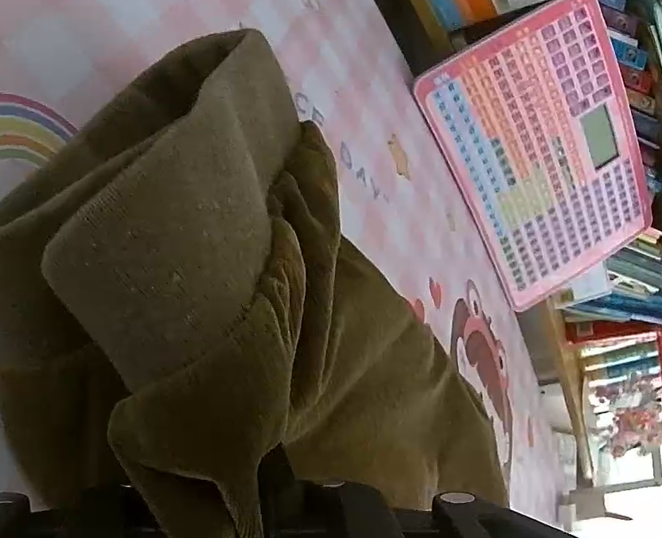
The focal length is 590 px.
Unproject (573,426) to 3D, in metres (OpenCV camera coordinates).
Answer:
(0.384, 0.234, 0.849)

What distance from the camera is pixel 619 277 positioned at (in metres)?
0.740

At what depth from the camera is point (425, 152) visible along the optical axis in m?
0.497

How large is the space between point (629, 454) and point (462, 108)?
2.353ft

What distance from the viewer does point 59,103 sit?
0.161 meters

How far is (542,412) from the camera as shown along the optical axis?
2.502 feet

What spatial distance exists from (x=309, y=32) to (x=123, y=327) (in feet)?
0.938

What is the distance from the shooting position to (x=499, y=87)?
1.717 feet

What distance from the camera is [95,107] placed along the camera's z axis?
174mm

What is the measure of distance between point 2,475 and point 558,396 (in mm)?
841

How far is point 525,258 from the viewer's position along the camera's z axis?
25.18 inches

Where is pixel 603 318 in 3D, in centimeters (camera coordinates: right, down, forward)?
(40.1, 6.5, 80.4)

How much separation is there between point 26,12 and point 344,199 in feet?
0.651

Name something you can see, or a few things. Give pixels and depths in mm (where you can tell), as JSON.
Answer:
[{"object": "bookshelf", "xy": [653, 42], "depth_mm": 524}, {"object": "pink toy keyboard", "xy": [541, 146], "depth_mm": 567}, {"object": "olive-brown corduroy garment", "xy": [184, 273]}]

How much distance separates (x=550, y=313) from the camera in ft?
2.384

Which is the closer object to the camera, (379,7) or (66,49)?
(66,49)

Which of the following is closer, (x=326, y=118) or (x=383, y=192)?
(x=326, y=118)

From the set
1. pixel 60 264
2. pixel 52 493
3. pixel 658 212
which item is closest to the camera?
pixel 60 264
